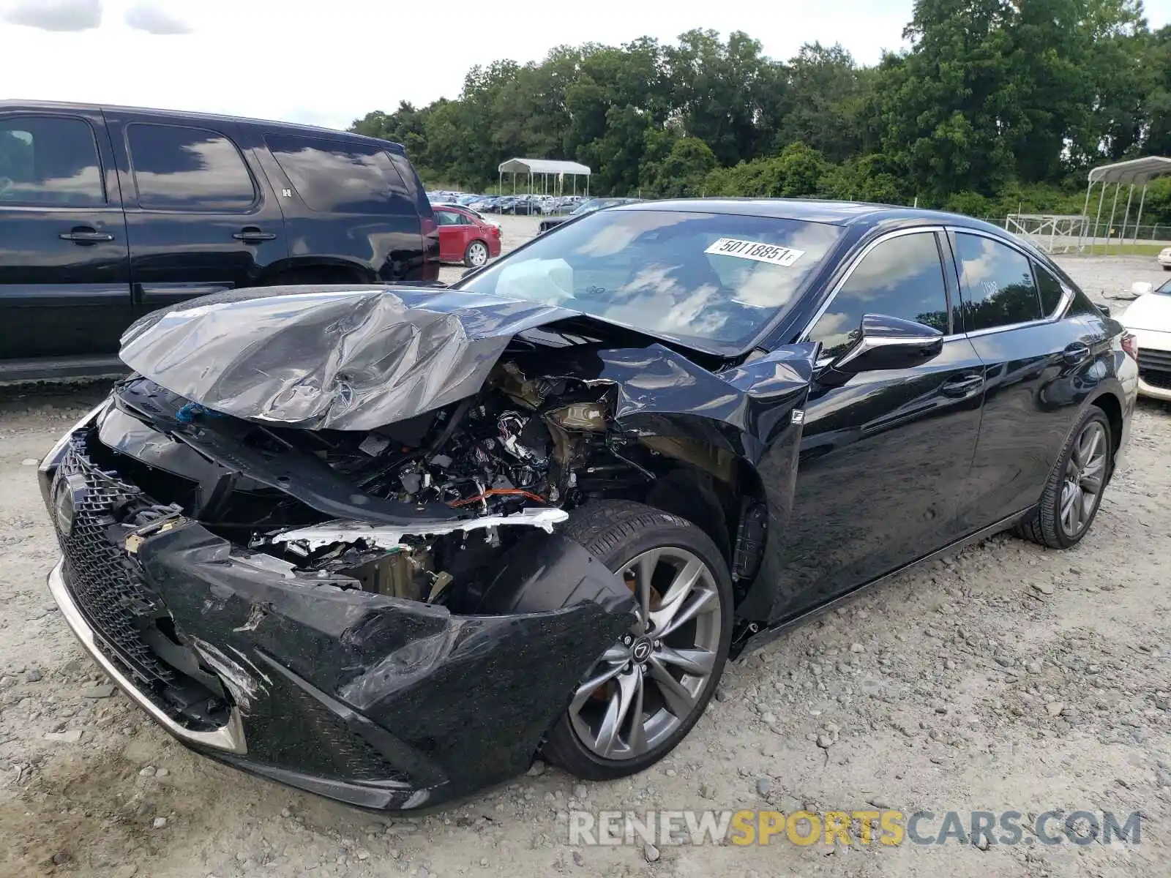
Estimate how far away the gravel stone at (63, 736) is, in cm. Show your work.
Edge pixels: (43, 738), (82, 735)
Actual size ~ 11.7 cm
Size in pixels = sqrt((82 - 43)**2 + (738 - 735)**2) = 39 px
Focal length ~ 900 px
Depth = focal length * actual size / size in pixels = 900 * 11.7 / 39 = 270.0 cm
